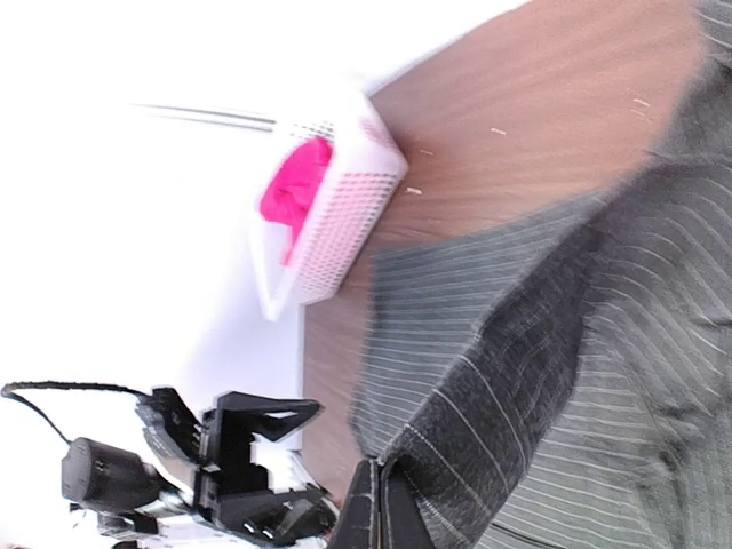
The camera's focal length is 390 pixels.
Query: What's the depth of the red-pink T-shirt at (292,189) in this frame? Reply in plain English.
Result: From the viewpoint of this photo, the red-pink T-shirt at (292,189) is 65.1 cm away.
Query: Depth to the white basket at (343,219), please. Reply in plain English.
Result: The white basket at (343,219) is at a depth of 47.0 cm.
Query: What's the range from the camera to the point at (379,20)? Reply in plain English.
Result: The range from the camera to the point at (379,20) is 40.8 cm.
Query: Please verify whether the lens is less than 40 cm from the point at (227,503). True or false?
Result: true
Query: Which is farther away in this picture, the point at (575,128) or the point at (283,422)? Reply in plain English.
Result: Ranking the point at (575,128) and the point at (283,422) by depth, the farther comes out as the point at (283,422).
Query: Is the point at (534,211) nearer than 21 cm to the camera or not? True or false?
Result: false
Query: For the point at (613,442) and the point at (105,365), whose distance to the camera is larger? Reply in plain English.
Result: Comparing the point at (613,442) with the point at (105,365), the object at greater depth is the point at (105,365).
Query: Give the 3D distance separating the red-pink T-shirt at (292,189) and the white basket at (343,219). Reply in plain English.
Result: Measured point to point, the red-pink T-shirt at (292,189) and the white basket at (343,219) are 22.3 cm apart.
